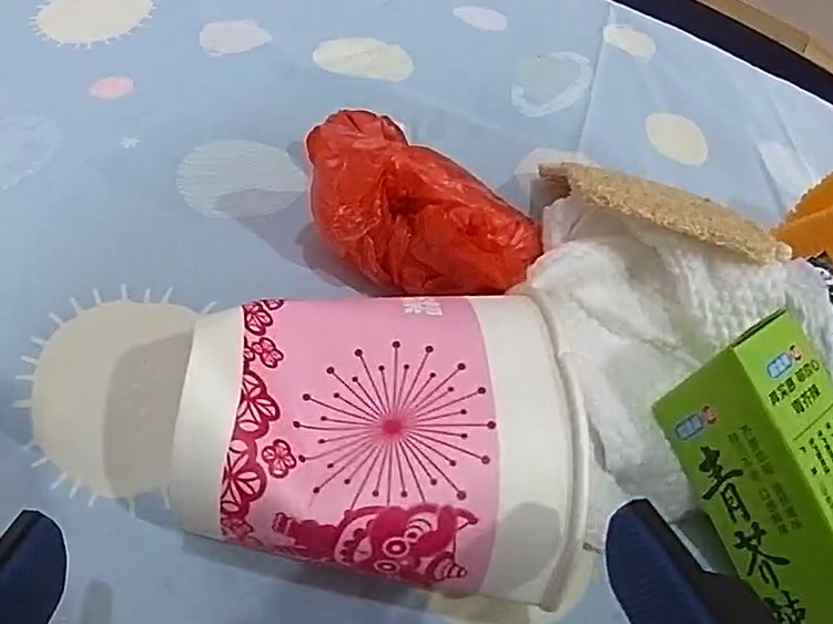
Side to side, the width of the pink paper cup @ <405, 440> is about 0.082 metres.
The camera is separated from the pink paper cup @ <405, 440> by 0.133 metres.
